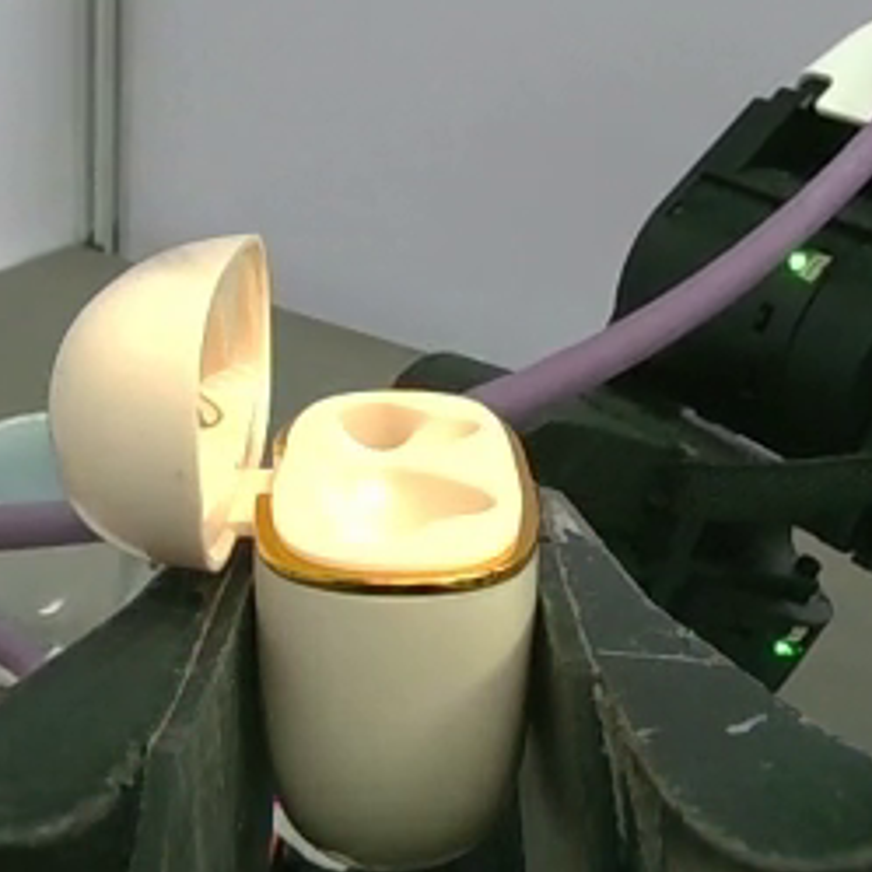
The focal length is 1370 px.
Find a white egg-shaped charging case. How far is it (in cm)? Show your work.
Position in the image: (390, 513)
Edges: (149, 261), (513, 789)
Size in pixels = √((513 − 149)² + (789 − 261)²) = 641 px
Actual size ≈ 5.2 cm
Distance from the camera = focal length × actual size / size in pixels = 1370 × 5.2 / 641 = 11.1 cm
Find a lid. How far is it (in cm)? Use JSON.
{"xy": [166, 362], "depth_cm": 10.2}
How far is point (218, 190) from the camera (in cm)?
105.3
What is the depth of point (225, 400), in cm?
11.6
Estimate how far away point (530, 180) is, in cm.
91.8
